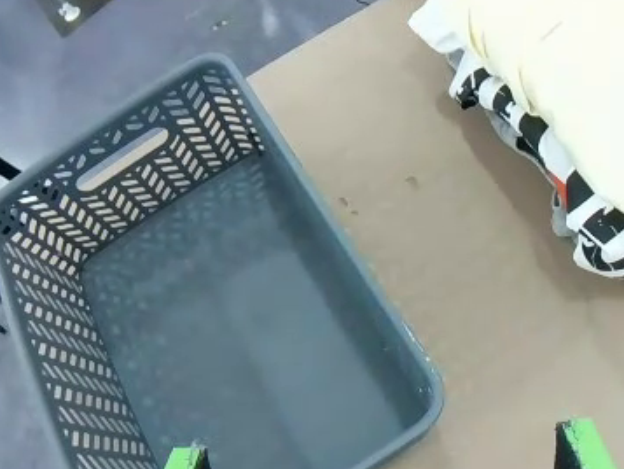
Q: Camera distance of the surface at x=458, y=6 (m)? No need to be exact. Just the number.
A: 0.44
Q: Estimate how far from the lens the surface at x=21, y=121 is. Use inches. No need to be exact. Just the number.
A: 75
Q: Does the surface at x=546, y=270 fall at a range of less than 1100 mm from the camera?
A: yes
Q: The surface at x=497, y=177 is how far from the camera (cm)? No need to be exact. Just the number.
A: 50
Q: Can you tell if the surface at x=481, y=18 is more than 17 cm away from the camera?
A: yes
